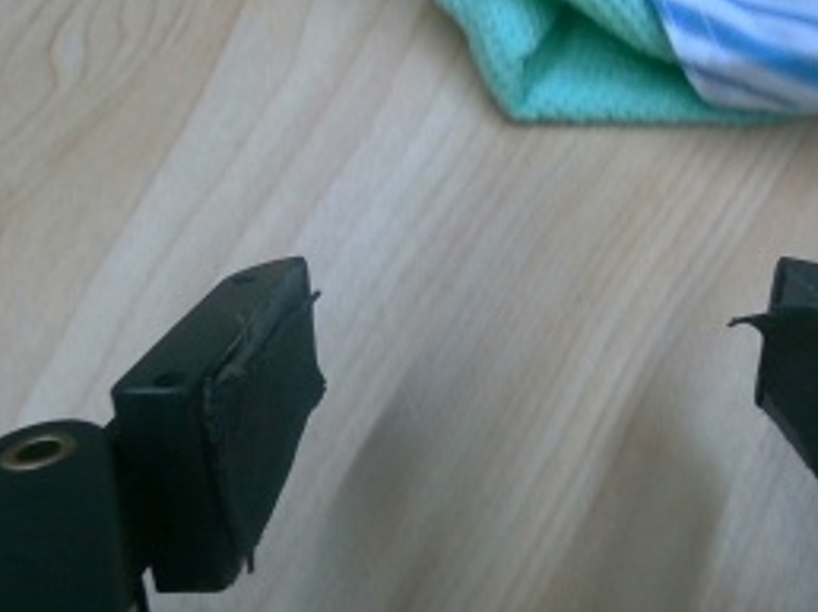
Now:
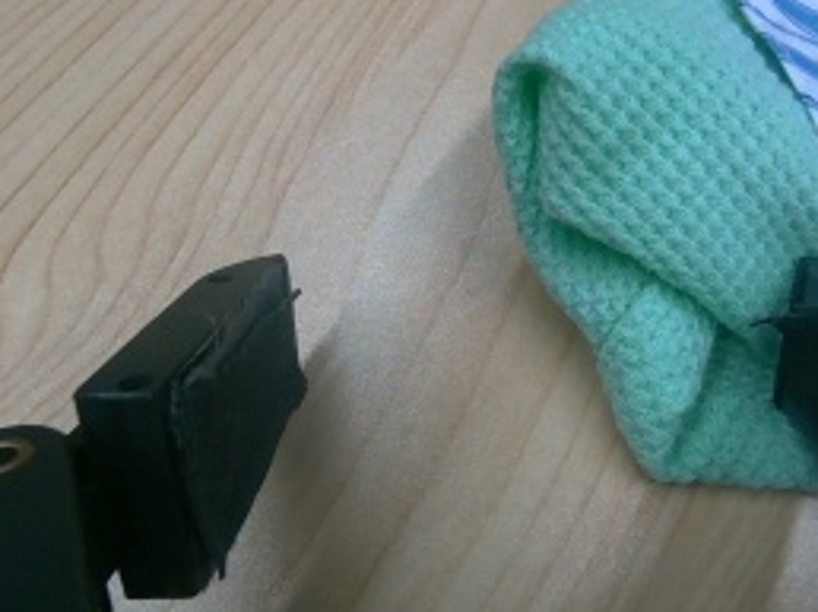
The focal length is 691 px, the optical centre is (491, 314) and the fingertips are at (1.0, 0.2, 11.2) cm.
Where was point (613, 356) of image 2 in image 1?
[476, 29]
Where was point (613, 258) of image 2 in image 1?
out of view
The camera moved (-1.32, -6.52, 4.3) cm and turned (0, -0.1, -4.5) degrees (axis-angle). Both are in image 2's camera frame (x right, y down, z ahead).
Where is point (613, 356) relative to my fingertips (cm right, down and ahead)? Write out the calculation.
In image 1: (476, 29)
Lens distortion: small
Without the rotation = (476, 29) rotated by (0, 0.1, 4.5) degrees = (500, 29)
Disparity in y = 29 - 356 = -327 px
Pixels from centre = 29 - 314 = -285 px
Depth = (focal length · move down - pixels from centre · move ahead) / disparity = (691 · (-6.52) - (-285) · 4.3) / (-327) = (-4505.32 - (-1225.5)) / (-327) = -3279.82 / (-327) = 10.0 cm
Right of the camera = (x - centre x) · depth / focal length = (613 - 491) · 10.0 / 691 = 1.8 cm
Down from the camera = (y - centre y) · depth / focal length = (356 - 314) · 10.0 / 691 = 0.6 cm
Offset = (right, down, depth) - fingertips = (1.8, 0.6, 10.0) - (1.0, 0.2, 11.2) = (0.8, 0.4, -1.2) cm
Would the fingertips close on that exact spot? yes
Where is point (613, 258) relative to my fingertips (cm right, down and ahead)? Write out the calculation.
In image 1: out of view, so can't triangulate
Depth by eye ≈ 10.2 cm
Right of the camera = (x - centre x) · depth / focal length = (613 - 491) · 10.2 / 691 = 1.8 cm
Down from the camera = (y - centre y) · depth / focal length = (258 - 314) · 10.2 / 691 = -0.8 cm
Offset = (right, down, depth) - fingertips = (1.8, -0.8, 10.2) - (1.0, 0.2, 11.2) = (0.8, -1.0, -1.0) cm
Would the fingertips close on that exact spot? maybe
